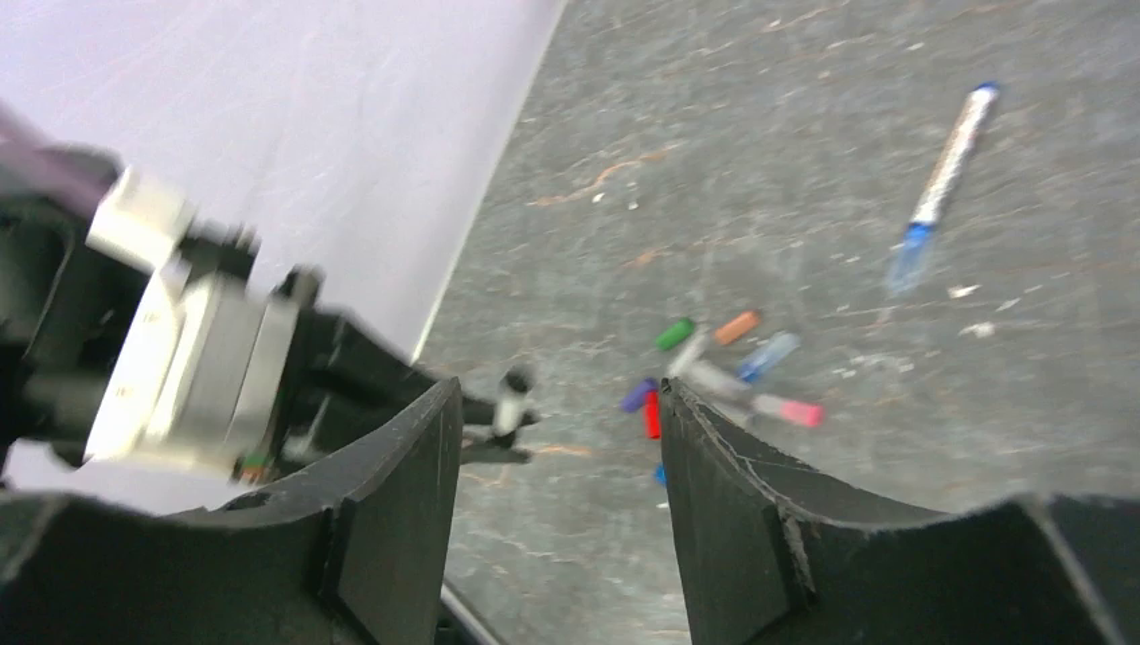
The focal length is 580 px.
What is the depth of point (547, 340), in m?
0.537
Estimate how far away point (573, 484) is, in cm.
46.5
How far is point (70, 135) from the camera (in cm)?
49.2
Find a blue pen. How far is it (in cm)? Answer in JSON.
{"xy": [904, 272], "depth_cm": 34.7}
